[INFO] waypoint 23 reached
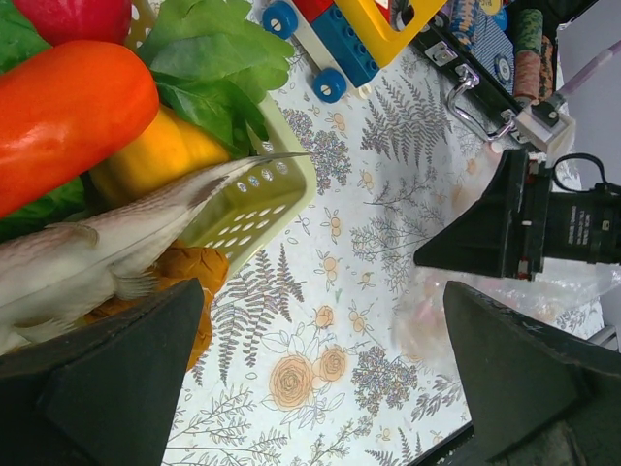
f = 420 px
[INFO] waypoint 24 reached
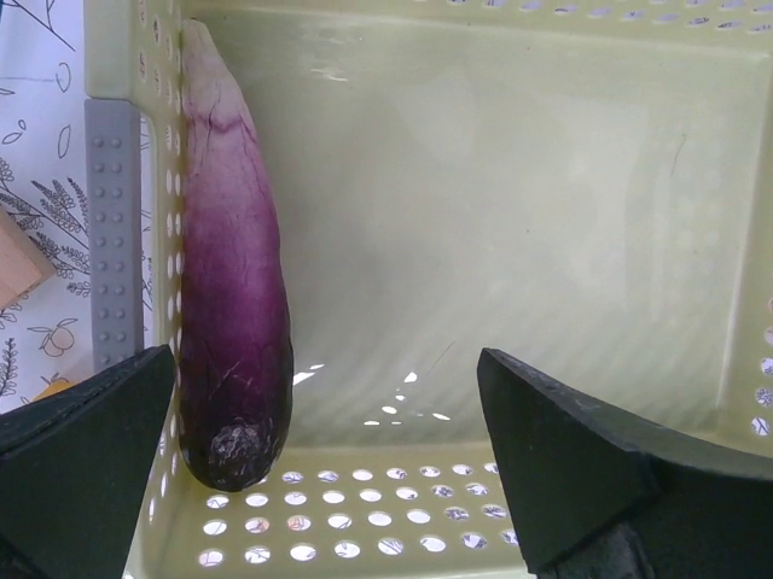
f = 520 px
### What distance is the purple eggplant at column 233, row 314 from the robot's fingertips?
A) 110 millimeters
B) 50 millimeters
B)

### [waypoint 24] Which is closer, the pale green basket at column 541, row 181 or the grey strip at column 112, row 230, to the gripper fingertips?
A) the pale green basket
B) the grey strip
B)

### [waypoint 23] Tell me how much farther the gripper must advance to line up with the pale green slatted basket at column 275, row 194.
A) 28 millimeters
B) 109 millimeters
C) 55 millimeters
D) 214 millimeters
B)

